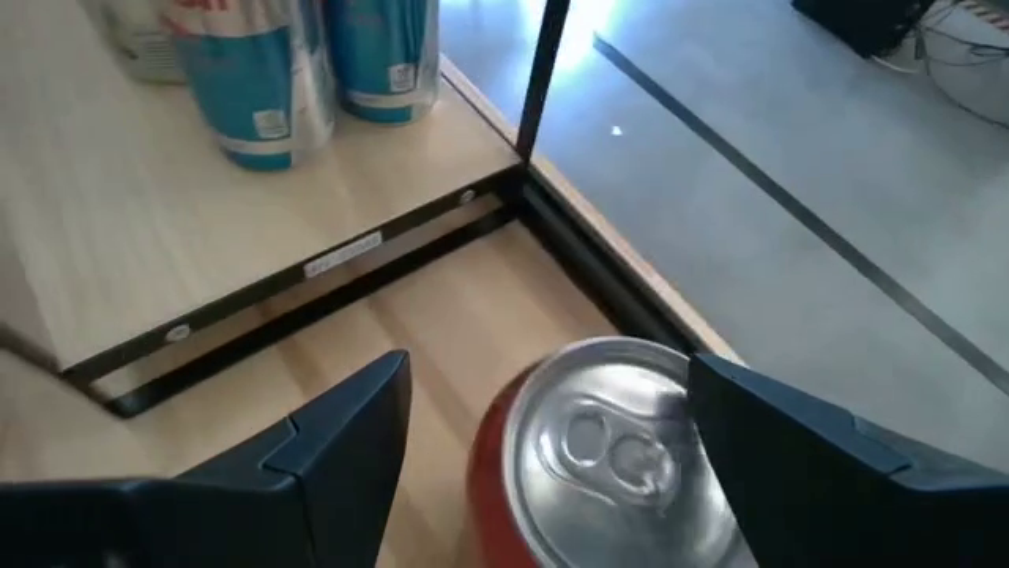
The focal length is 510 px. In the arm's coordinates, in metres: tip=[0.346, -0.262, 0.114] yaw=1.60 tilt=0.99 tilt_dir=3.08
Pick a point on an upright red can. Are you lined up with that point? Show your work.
Upright red can: at (607, 450)
Spot straight below the gripper: (557, 387)
Offset right in the image: about 0.013 m
Offset up in the image: about -0.011 m
Image right, in the arm's axes = (cos(yaw), sin(yaw)) = (cos(1.60), sin(1.60)) = (-0.029, 1.000)
Image up, in the arm's axes = (-sin(yaw), cos(yaw)) = (-1.000, -0.029)
Move = offset right * image right + offset up * image up = 0.013 * (-0.029, 1.000) + (-0.011) * (-1.000, -0.029) = (0.011, 0.013) m
Target = tip + move = (0.346, -0.262) + (0.011, 0.013) = (0.357, -0.249) m
Distance to move = sqrt(0.011^2 + 0.013^2) = 0.017 m
Lined up (within 0.02 m)? 0.017 < 0.02, so yes
